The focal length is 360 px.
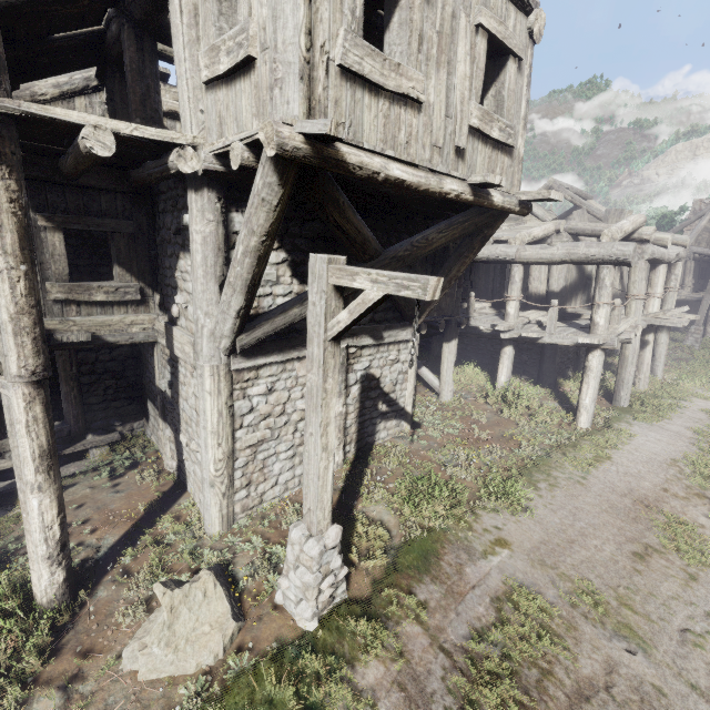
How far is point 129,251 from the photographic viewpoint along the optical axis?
6.68 metres

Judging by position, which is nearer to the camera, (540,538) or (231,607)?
(231,607)

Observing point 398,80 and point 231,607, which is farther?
point 231,607

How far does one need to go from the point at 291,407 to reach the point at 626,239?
36.5 ft

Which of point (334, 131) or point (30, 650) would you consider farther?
point (30, 650)

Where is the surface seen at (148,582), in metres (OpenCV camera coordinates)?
(-3.18, 3.50, 5.45)

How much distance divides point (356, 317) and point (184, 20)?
4434 mm

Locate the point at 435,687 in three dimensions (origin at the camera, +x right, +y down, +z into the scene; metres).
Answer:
(0.89, 3.68, 3.94)

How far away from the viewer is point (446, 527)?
622 centimetres

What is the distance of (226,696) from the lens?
401cm

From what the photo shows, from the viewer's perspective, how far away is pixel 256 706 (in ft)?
12.8

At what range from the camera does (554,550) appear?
18.5 feet

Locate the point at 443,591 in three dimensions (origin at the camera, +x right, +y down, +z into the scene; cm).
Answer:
(125, 334, 501)

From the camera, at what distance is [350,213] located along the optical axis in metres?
4.85

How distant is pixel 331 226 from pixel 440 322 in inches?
218

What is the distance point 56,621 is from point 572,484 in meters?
9.00

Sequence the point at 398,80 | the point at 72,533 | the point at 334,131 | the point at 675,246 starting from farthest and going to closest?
the point at 675,246, the point at 72,533, the point at 398,80, the point at 334,131

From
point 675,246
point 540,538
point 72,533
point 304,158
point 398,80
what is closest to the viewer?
point 304,158

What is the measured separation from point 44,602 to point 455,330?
1001 centimetres

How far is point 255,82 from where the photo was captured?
3764mm

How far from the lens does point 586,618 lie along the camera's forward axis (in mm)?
4668

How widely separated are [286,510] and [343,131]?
6.19 metres

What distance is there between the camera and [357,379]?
7832 millimetres
